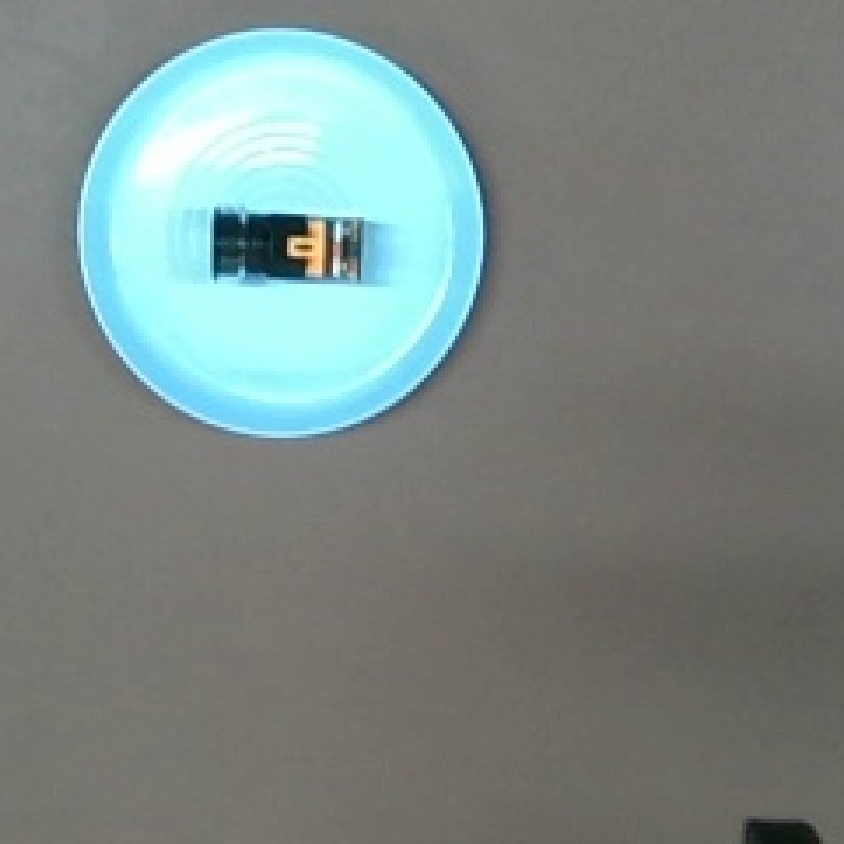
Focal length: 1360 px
Question: teleop here, will the light blue plate fit between the pads at 0.29 m open? True or false?
Answer: true

